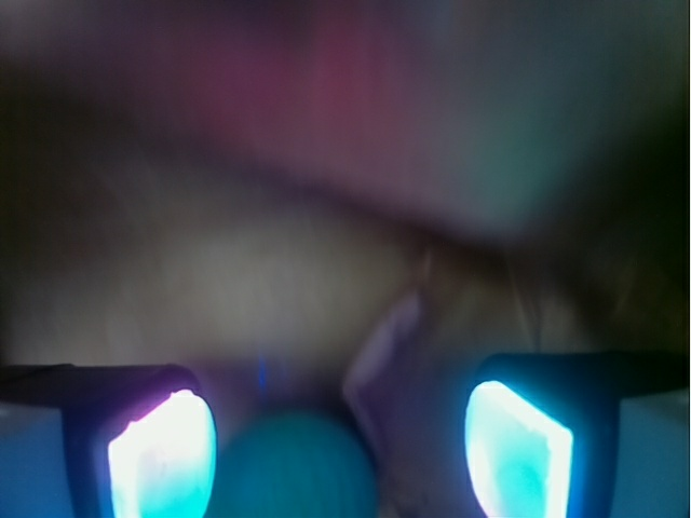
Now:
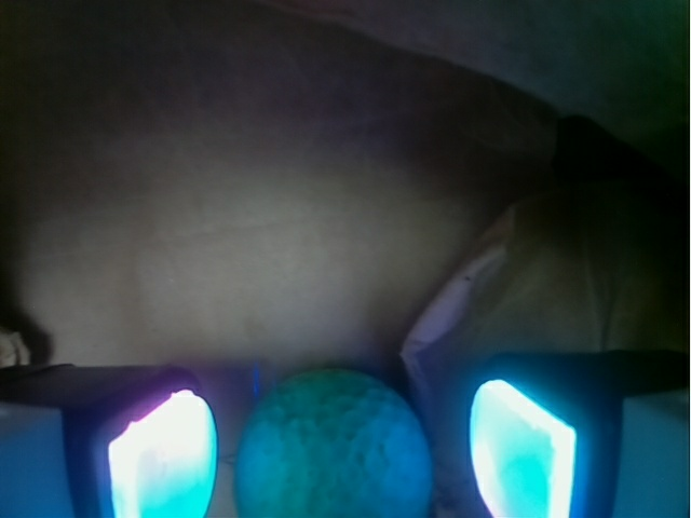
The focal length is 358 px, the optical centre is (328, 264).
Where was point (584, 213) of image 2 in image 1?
[505, 243]
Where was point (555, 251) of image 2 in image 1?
[483, 278]
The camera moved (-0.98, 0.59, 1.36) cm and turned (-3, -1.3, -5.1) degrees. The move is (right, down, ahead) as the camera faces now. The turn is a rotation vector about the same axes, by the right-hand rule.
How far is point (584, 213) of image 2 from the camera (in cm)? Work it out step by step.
Same point in image 1: (505, 243)
Lens distortion: too large to triangulate
Depth by eye ≈ 8.1 cm
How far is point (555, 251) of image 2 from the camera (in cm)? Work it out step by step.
Same point in image 1: (483, 278)
Lens distortion: too large to triangulate
Depth by eye ≈ 8.3 cm
